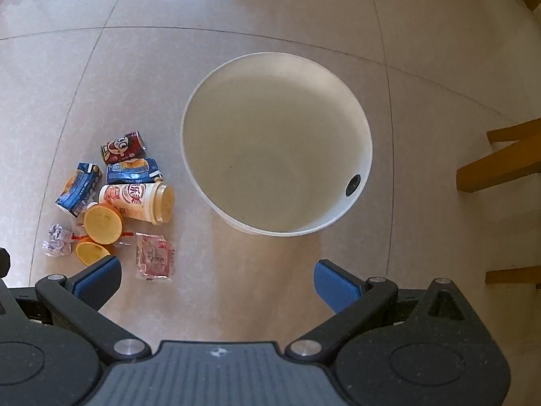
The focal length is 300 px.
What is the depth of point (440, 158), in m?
0.58
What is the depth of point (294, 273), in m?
0.53
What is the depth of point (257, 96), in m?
0.42
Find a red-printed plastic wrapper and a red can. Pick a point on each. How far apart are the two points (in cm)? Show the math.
Red-printed plastic wrapper: pixel (156, 255), depth ≈ 53.5 cm
Red can: pixel (129, 146), depth ≈ 54.3 cm
Difference in the image plane ≈ 21.1 cm
Depth difference = 54.3 − 53.5 = 0.8 cm
Distance = √(difference in the image plane² + depth difference²) = √(21.1² + 0.8²) = 21.1 cm
